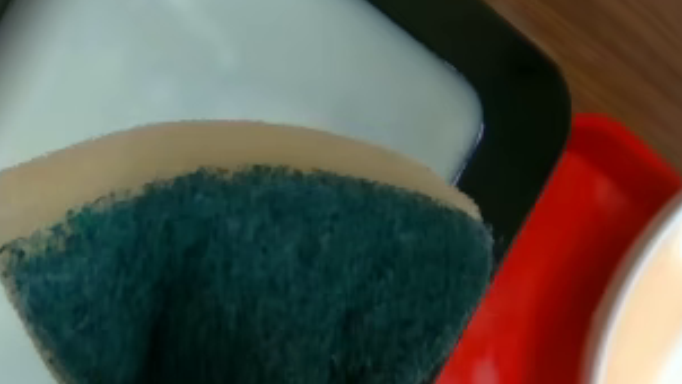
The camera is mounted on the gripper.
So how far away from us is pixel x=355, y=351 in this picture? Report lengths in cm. Approximately 8.3 cm.
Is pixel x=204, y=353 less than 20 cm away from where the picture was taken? Yes.
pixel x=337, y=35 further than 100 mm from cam Yes.
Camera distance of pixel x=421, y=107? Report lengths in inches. Approximately 11.1 in.
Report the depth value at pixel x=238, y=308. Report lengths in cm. Approximately 7.6 cm.
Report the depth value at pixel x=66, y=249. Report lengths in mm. Approximately 71 mm.
